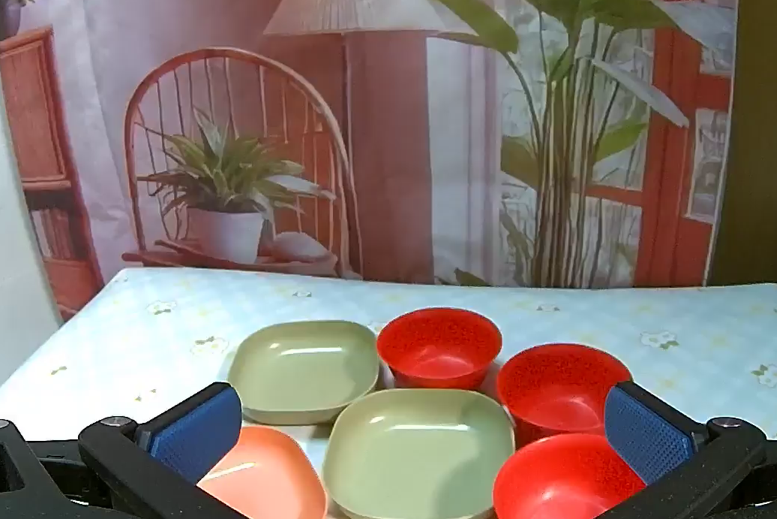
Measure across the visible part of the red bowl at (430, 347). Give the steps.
Physical size ~ 11.5 cm
Edge pixels: (376, 345), (498, 350)
Apparent size = sqrt((498 - 376)**2 + (350 - 345)**2) = 122 px
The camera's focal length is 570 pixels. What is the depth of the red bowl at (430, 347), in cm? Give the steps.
Distance = focal length * physical size / apparent size = 570 * 11.5 / 122 = 53.7 cm
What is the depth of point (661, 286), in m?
0.73
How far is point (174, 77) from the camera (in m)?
0.77
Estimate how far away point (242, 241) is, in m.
0.87
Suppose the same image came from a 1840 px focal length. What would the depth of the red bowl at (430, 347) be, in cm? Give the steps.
Distance = focal length * physical size / apparent size = 1840 * 11.5 / 122 = 173.4 cm
